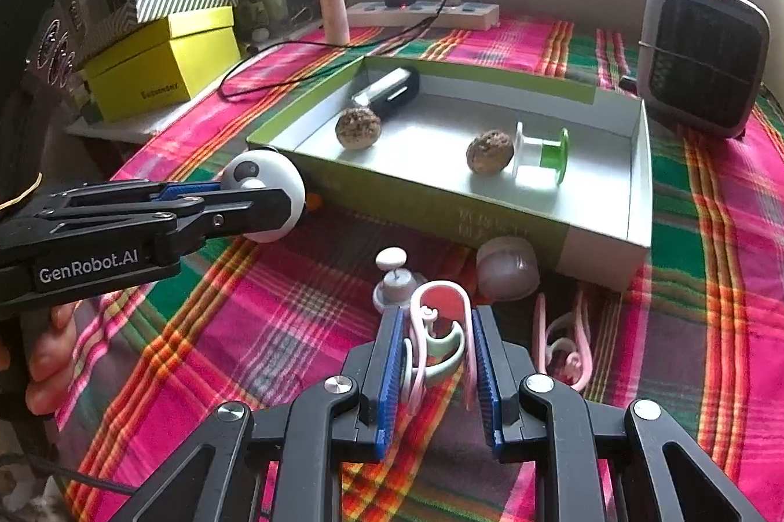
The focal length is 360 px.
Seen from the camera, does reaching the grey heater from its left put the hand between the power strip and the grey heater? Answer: yes
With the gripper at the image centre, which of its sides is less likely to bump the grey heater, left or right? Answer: left
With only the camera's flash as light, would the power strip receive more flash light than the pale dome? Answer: no
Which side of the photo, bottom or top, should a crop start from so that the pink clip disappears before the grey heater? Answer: bottom
